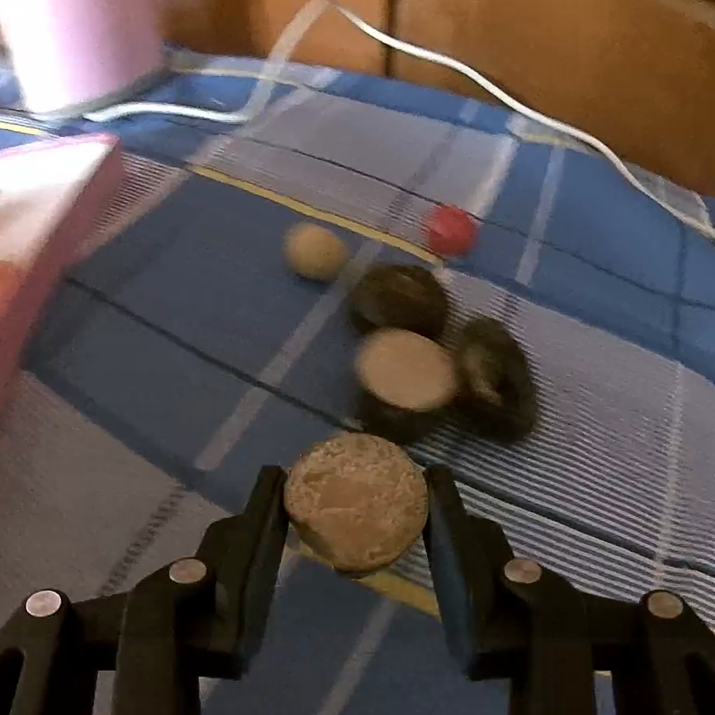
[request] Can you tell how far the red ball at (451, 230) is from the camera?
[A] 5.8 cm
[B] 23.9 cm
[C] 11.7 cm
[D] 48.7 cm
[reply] [B]
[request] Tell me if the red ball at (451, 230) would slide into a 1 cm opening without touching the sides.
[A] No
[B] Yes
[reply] [A]
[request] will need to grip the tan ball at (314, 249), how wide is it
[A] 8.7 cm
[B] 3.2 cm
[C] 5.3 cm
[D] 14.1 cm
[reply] [B]
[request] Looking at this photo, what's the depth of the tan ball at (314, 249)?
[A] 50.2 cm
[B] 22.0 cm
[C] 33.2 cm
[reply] [B]
